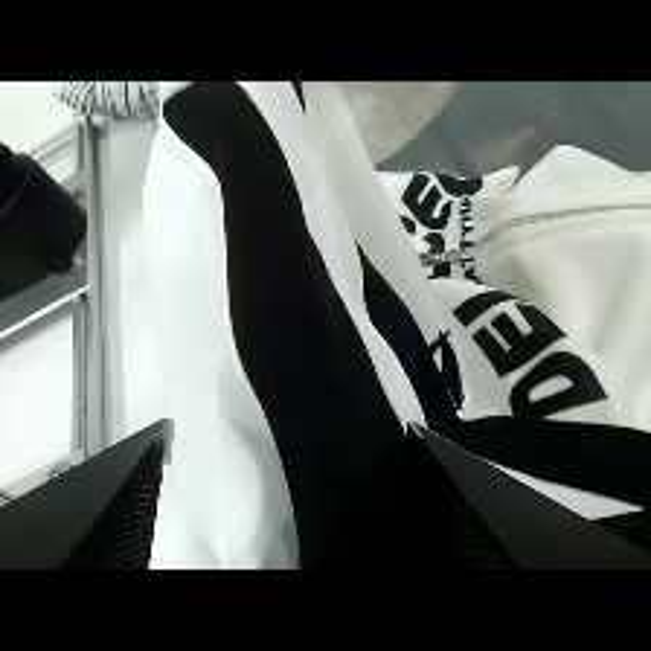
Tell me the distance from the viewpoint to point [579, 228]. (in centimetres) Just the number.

31.0

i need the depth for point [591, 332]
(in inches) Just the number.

11.5

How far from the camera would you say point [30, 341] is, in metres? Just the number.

0.577

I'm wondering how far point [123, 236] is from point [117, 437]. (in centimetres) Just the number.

22.6

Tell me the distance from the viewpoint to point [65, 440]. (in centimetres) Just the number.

48.3

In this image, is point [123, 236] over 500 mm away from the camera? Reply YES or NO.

YES

